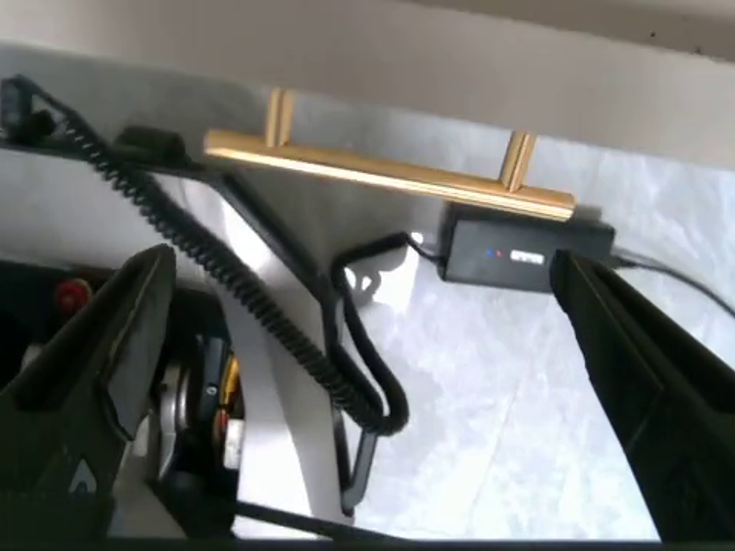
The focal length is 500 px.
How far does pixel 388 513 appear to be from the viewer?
926 mm

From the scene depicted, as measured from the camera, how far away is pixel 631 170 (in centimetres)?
67.9

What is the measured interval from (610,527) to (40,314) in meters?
0.989

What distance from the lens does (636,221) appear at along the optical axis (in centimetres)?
70.6

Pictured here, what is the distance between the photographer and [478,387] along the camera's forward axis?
2.709ft

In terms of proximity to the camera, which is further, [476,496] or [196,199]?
[476,496]

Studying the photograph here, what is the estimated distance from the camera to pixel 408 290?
74.9 centimetres

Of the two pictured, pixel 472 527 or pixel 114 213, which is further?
pixel 472 527

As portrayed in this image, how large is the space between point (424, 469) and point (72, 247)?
26.97 inches

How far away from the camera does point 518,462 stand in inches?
34.57

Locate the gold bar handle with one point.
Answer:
[388, 166]

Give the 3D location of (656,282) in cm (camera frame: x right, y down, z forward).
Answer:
(40.7, 1.0, 74.4)

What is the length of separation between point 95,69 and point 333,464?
56.0 cm

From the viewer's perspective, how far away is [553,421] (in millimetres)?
846

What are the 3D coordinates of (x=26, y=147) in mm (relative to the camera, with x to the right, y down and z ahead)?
(-279, -105, 389)

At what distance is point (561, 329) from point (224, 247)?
556mm

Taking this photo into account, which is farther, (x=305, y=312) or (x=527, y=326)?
(x=527, y=326)

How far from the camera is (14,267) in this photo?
42.8 cm
